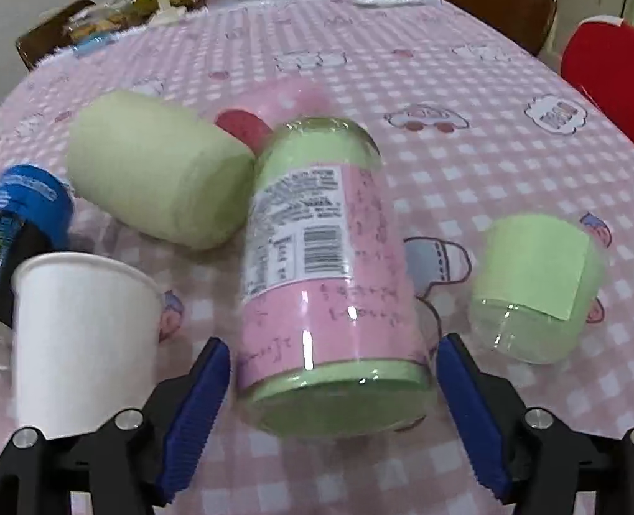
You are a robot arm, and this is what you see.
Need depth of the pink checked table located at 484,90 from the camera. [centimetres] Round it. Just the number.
34
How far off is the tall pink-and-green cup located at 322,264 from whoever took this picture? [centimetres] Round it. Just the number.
12
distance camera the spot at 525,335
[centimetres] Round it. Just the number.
14
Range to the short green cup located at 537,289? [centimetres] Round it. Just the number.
13
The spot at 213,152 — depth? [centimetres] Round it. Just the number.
17
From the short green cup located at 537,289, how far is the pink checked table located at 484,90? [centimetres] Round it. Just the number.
29
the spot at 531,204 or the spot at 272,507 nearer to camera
spot at 272,507
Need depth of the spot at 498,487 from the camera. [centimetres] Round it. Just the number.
6
